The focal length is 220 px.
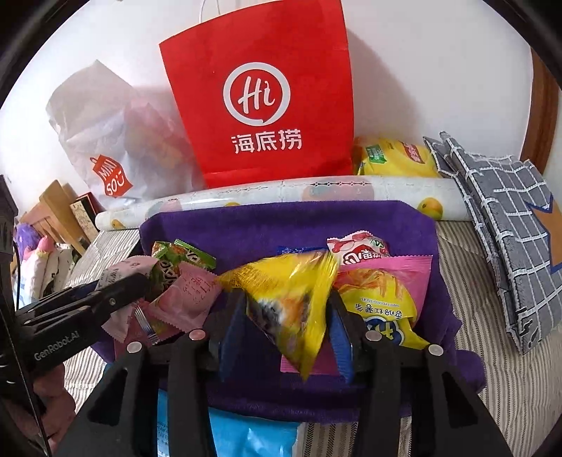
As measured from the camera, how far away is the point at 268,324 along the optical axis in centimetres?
10.6

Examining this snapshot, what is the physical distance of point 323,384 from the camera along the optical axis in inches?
5.23

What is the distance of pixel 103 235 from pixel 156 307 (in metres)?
0.33

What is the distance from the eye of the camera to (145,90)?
252 mm

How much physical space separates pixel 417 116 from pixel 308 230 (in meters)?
0.29

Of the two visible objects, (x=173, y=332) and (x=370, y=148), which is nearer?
(x=173, y=332)

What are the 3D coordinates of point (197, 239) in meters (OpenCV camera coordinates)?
(-0.113, 0.001, 0.264)

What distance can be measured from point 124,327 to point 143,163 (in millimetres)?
256

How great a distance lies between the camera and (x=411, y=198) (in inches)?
8.72

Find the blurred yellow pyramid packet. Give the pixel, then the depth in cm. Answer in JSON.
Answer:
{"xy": [291, 302], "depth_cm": 10.3}

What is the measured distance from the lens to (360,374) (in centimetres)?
6.2

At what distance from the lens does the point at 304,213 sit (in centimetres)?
24.1

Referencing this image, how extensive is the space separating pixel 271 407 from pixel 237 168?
0.946 feet

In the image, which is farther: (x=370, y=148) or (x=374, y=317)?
(x=370, y=148)

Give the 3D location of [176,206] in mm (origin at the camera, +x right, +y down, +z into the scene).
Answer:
(-151, -46, 272)

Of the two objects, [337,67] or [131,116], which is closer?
[337,67]

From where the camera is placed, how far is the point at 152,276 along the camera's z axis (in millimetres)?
183

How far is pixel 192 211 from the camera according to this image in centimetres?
26.5
